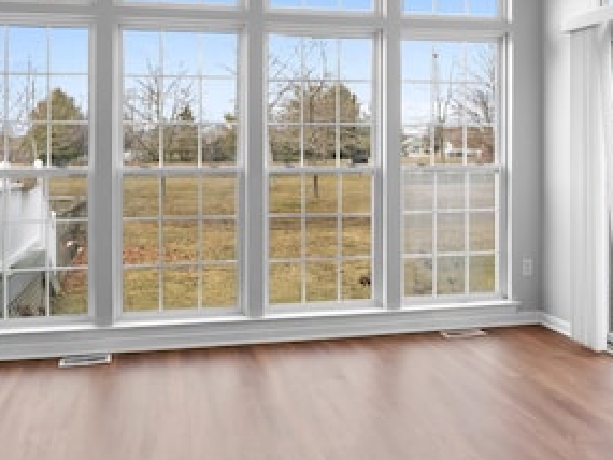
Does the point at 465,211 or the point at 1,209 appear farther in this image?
the point at 465,211

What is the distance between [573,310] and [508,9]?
2240mm

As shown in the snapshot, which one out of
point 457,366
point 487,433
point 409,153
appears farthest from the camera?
point 409,153

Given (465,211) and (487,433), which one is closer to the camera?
(487,433)

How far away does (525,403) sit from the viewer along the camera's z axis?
3572mm

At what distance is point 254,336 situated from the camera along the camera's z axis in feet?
15.5

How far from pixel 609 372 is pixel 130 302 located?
3.04 m

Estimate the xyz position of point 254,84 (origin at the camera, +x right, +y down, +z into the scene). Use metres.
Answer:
(-0.36, -1.00, 4.65)

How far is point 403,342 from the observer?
474cm

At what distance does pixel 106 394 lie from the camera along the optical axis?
3.70 m

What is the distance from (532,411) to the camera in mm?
3453

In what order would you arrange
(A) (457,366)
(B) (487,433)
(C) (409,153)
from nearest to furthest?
(B) (487,433)
(A) (457,366)
(C) (409,153)

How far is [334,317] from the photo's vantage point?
16.0ft

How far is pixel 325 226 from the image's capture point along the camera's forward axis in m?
4.92

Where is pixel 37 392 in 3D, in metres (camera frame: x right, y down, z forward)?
(-1.47, 0.88, 3.74)

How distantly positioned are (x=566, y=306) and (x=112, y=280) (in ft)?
10.4

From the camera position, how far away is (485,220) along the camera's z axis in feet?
17.1

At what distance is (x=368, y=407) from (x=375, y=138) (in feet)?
7.03

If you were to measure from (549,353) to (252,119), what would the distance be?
249 cm

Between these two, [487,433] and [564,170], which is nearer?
[487,433]

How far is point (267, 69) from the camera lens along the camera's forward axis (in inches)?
185

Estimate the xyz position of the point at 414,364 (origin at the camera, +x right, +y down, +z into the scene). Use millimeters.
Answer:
(656, 820, 4246)

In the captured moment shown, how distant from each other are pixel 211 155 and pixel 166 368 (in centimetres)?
146
